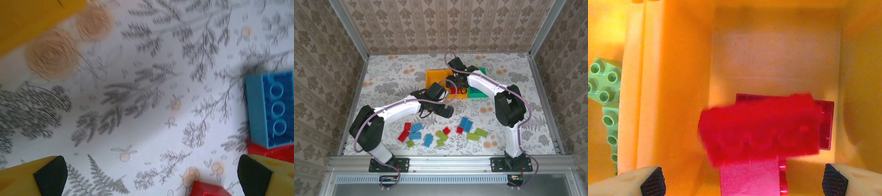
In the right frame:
### How far away is the blurred red brick located at (760, 133) from the hand's fingertips?
Roughly 3.3 centimetres.

